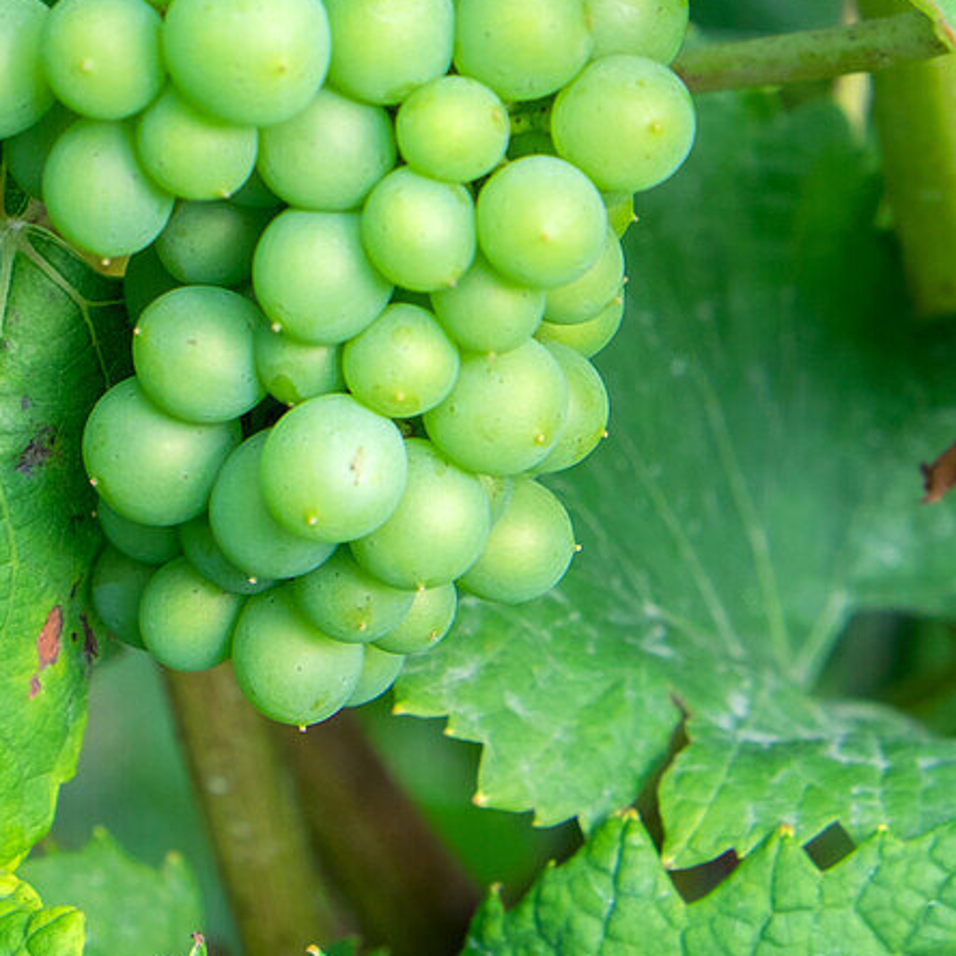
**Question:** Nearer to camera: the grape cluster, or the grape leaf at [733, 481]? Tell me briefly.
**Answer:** Looks like the grape cluster.

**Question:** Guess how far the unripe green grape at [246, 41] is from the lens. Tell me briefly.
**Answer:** Approximately 217mm.

